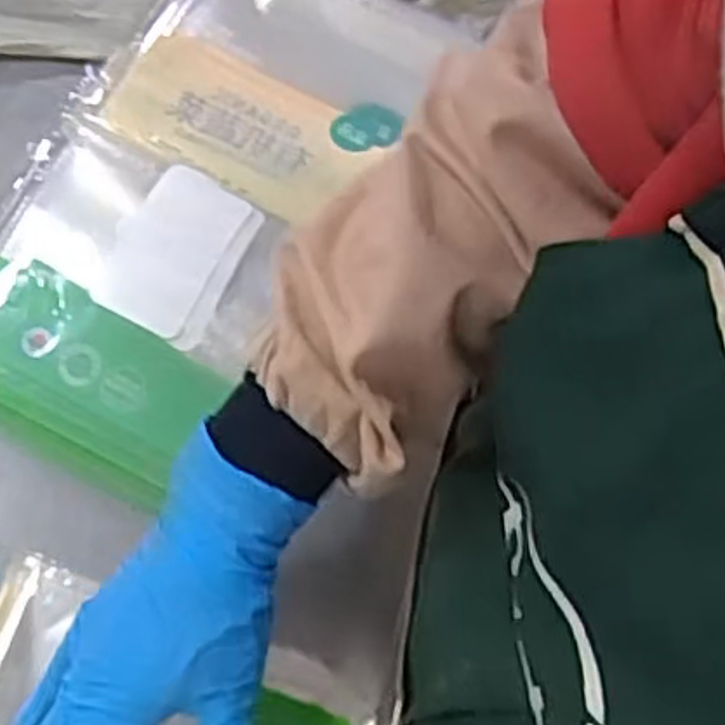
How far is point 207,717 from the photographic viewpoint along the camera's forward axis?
0.444 m

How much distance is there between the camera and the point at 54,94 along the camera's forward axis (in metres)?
0.642

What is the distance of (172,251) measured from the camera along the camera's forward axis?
573mm

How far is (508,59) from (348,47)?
0.300 metres

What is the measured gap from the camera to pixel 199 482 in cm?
45.3

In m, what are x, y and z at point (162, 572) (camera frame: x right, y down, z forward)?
(-0.090, 0.093, 0.456)

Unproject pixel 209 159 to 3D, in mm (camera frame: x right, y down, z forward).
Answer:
(-97, -129, 622)

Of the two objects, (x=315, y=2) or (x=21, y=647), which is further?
(x=315, y=2)

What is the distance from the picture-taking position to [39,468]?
54.6cm

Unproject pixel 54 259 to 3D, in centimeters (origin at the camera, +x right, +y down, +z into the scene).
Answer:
(-18.2, -5.9, 57.1)

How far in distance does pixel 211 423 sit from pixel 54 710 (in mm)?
149

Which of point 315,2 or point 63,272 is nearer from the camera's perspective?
point 63,272

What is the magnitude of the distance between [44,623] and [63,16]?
15.33 inches

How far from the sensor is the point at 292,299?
43.1 centimetres

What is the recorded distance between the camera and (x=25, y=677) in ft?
1.651

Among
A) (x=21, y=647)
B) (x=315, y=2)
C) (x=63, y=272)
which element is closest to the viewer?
(x=21, y=647)

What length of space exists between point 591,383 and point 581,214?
80 millimetres

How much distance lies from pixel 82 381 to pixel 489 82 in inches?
11.63

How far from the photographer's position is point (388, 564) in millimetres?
605

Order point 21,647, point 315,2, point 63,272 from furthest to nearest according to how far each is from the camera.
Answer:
point 315,2, point 63,272, point 21,647

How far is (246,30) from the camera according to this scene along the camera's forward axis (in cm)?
65.7

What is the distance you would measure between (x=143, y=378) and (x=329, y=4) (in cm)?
28.9
